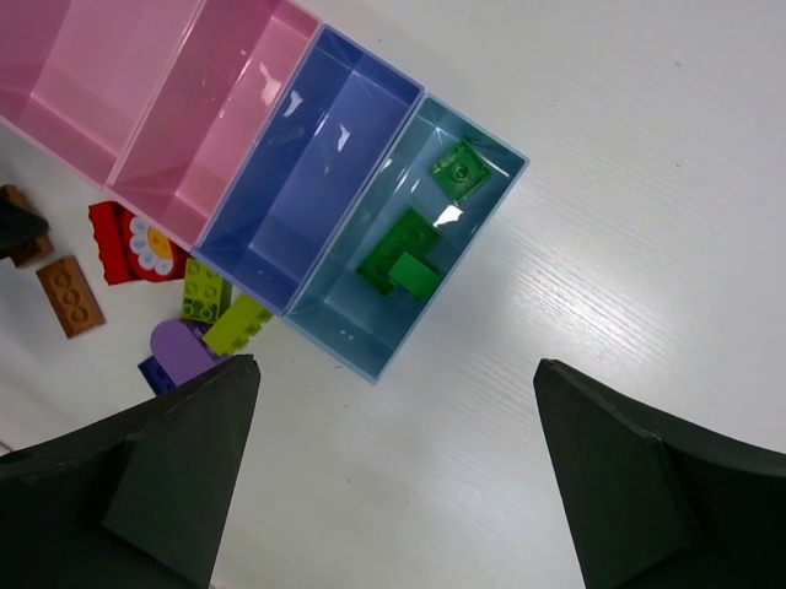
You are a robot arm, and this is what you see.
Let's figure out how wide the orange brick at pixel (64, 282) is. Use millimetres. roughly 36 millimetres
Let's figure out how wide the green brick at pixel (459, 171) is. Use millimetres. roughly 32 millimetres
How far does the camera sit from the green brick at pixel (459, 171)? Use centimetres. Looks like 34.0 centimetres.
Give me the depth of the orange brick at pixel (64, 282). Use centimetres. Approximately 40.6 centimetres.
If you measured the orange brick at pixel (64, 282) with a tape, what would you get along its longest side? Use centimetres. About 6.3 centimetres.
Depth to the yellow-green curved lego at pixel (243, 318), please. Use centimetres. Roughly 36.1 centimetres from the viewpoint.
